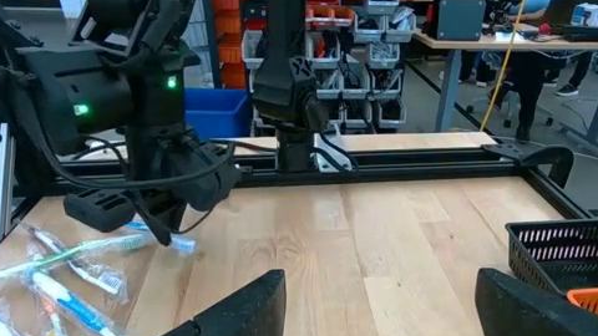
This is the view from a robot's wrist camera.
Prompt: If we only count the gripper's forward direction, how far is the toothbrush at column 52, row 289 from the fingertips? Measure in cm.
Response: roughly 25.2 cm

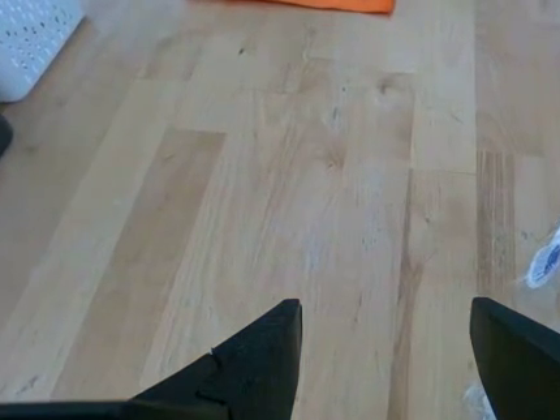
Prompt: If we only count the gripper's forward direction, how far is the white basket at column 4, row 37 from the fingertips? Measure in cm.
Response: roughly 24.3 cm

